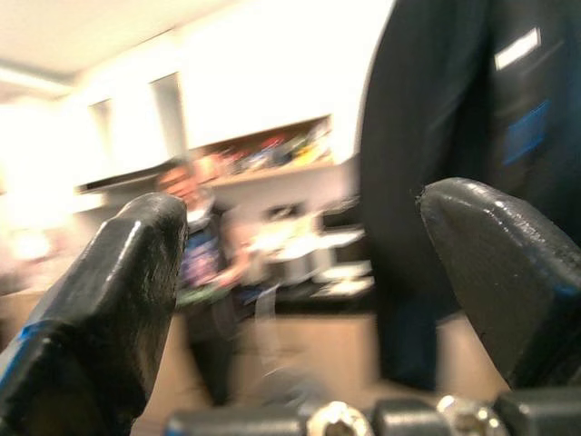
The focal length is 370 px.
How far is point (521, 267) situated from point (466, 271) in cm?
2.0

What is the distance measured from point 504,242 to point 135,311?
0.07m

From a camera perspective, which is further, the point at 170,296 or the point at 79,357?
the point at 170,296

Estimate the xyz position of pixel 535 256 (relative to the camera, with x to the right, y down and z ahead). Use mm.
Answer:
(42, 7, 62)

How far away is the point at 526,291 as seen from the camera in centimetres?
6.4

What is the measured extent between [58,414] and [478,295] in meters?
0.08

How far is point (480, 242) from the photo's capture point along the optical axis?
7.6cm

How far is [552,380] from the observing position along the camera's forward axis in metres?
0.07

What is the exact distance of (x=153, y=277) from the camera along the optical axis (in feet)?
0.23

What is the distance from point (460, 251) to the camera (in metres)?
0.09

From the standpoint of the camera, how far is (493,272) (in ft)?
0.24

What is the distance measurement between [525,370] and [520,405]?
0.02 m

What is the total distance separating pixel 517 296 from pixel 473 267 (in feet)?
0.05

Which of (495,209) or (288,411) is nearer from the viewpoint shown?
(288,411)

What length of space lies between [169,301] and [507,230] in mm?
70

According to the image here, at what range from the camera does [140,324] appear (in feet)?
0.22

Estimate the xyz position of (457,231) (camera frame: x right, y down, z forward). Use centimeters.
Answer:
(3.9, 0.4, 8.5)

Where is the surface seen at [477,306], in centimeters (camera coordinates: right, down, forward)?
(4.2, 2.1, 8.2)

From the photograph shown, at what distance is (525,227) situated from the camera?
0.07 metres

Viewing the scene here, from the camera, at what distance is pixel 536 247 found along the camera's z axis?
0.06 m

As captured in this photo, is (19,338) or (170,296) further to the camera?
(170,296)
